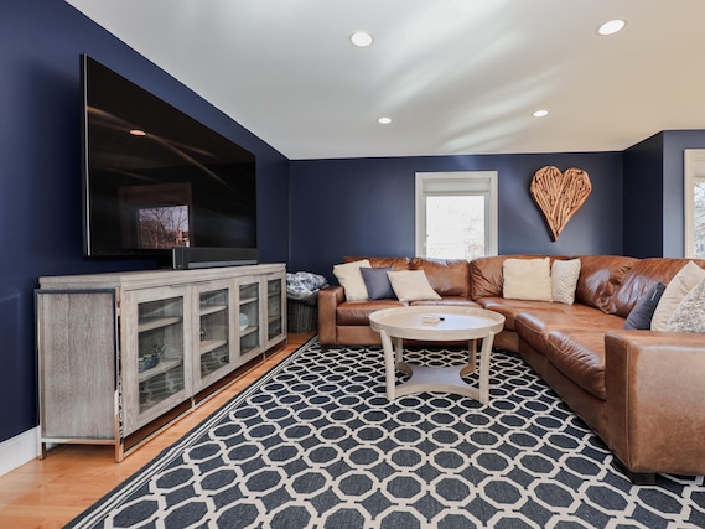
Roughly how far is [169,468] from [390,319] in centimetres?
153

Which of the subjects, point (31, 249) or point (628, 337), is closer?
point (628, 337)

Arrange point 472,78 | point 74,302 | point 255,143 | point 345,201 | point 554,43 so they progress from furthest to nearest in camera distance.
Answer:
point 345,201, point 255,143, point 472,78, point 554,43, point 74,302

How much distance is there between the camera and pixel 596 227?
425 centimetres

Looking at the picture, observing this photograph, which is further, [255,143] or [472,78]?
[255,143]

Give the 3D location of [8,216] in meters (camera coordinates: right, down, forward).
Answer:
(-1.52, -0.22, 1.61)

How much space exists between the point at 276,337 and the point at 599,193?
4285 millimetres

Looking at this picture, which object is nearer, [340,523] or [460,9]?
[340,523]

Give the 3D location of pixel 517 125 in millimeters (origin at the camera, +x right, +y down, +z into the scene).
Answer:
(1671, -1402, 3386)

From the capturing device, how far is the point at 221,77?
256cm

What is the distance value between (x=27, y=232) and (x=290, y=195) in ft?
10.9

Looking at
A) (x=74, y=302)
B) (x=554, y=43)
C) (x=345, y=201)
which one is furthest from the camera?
(x=345, y=201)

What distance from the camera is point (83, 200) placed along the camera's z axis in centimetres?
172

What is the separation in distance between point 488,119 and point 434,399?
2.63 meters

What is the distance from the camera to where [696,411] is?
126 centimetres

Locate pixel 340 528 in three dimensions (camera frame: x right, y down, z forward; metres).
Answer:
(-0.04, 0.90, 1.17)

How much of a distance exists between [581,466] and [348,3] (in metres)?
2.45

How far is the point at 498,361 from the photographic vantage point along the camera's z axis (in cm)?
290

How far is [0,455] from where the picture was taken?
1.56 meters

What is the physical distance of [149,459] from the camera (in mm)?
1644

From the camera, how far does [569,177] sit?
4184 millimetres

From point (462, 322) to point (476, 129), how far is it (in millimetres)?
2234

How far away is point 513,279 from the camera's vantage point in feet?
11.9
